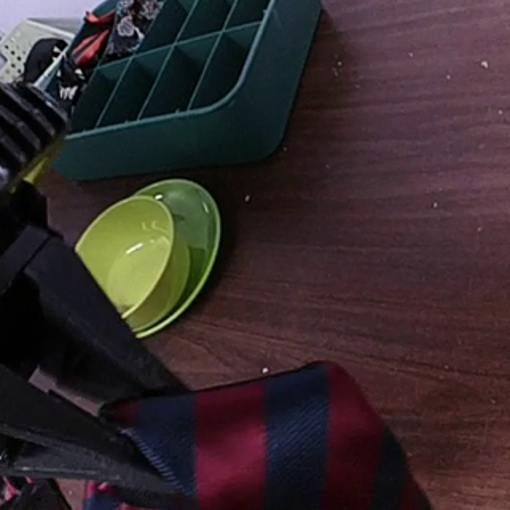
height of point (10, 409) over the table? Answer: Approximately 0.221 m.
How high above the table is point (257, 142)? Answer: Approximately 0.027 m.
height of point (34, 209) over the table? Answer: Approximately 0.217 m.
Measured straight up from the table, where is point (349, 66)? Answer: Approximately 0.000 m.
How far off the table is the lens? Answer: Approximately 0.311 m.
